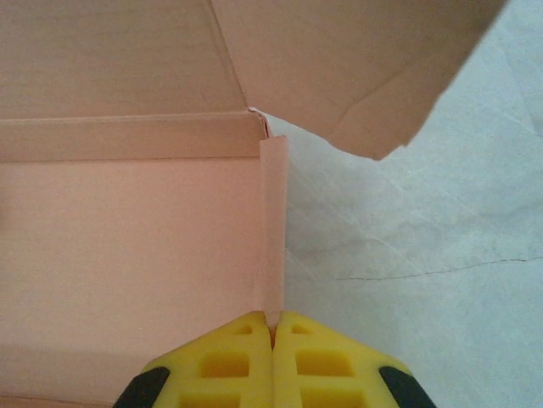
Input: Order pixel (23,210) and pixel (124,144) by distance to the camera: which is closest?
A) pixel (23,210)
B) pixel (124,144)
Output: B) pixel (124,144)
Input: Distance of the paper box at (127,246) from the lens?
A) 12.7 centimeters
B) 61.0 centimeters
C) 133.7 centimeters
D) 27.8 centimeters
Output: A) 12.7 centimeters
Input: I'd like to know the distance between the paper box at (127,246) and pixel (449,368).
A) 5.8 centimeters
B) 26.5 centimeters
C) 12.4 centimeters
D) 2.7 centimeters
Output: C) 12.4 centimeters
